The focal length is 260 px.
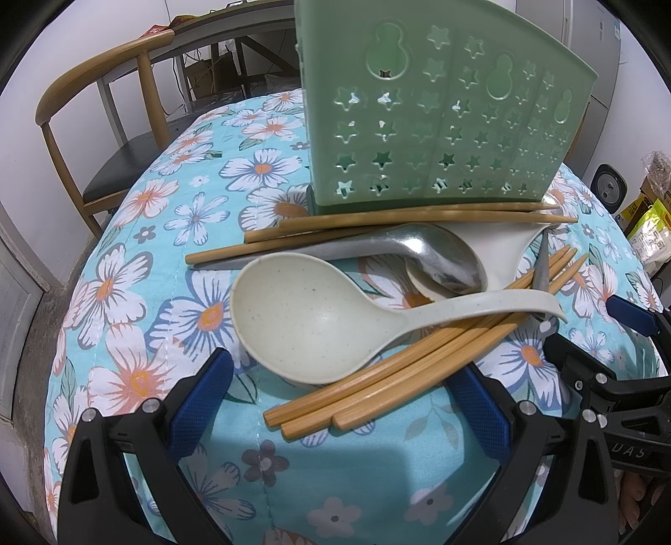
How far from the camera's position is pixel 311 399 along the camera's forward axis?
0.08 m

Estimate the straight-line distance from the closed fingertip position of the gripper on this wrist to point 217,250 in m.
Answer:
0.08

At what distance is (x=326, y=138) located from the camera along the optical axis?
0.10m

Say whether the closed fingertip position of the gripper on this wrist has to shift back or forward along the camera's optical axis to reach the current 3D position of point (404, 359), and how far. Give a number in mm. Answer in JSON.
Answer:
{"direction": "back", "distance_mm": 39}

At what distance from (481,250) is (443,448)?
11.6cm

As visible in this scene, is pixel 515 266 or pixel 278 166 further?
pixel 278 166

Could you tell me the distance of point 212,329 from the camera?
0.368ft

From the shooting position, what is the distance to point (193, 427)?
0.07 m

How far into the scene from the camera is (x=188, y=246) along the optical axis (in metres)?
0.14

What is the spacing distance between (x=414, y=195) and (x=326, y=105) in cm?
7.0

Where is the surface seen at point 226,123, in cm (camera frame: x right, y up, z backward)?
(-14.2, 20.5, -26.6)

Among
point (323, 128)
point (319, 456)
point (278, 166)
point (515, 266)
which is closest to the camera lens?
point (319, 456)

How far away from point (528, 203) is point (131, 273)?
274mm

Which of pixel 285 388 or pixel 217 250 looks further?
pixel 217 250

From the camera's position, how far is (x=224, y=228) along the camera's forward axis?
0.15m

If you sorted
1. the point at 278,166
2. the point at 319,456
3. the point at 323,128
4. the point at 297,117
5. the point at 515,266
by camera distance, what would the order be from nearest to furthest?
the point at 319,456, the point at 323,128, the point at 515,266, the point at 278,166, the point at 297,117

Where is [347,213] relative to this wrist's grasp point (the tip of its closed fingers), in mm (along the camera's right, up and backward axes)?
(7, 72, -7)

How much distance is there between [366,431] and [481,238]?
0.13 metres

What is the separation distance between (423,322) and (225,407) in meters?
0.09

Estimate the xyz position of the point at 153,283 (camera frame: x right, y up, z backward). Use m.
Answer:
(-0.106, -0.001, -0.123)

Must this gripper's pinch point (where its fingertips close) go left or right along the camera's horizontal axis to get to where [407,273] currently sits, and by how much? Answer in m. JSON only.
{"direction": "right", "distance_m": 0.036}

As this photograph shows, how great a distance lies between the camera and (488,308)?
0.09 meters

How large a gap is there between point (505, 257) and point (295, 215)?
0.14 m

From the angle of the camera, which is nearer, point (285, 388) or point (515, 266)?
point (285, 388)

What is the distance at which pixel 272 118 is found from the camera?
263mm

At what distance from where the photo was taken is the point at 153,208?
6.37 inches

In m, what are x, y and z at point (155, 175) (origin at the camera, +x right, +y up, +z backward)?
(-0.177, 0.104, -0.192)
